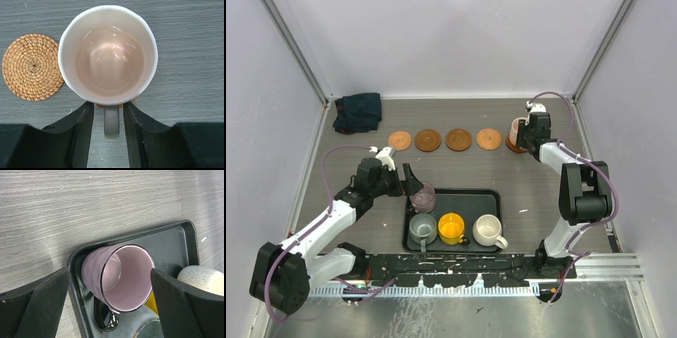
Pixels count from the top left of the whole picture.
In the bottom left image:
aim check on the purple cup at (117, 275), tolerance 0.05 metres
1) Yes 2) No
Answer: 2) No
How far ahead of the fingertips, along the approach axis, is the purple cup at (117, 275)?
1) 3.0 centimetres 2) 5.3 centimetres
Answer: 2) 5.3 centimetres
